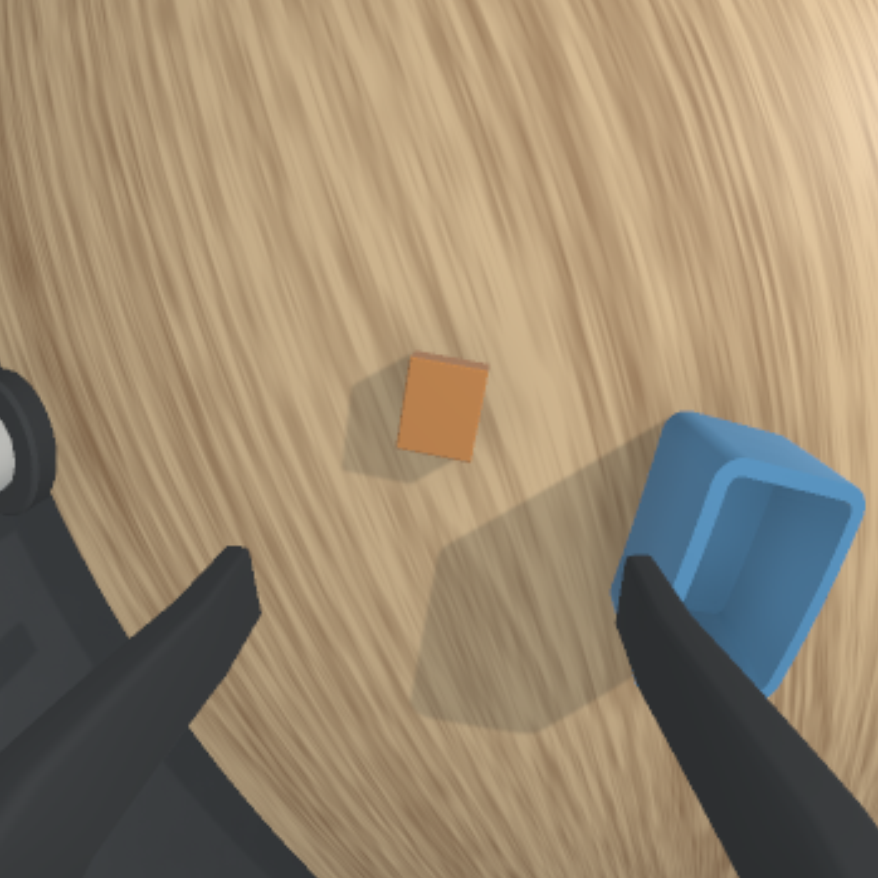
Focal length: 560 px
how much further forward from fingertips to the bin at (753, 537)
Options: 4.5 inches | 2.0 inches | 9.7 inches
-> 4.5 inches
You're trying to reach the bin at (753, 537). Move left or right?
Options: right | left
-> right
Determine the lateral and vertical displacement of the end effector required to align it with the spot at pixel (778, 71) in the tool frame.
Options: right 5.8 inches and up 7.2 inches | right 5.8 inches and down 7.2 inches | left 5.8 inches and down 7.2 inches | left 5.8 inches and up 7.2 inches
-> right 5.8 inches and up 7.2 inches
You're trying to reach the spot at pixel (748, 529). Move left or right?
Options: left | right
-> right
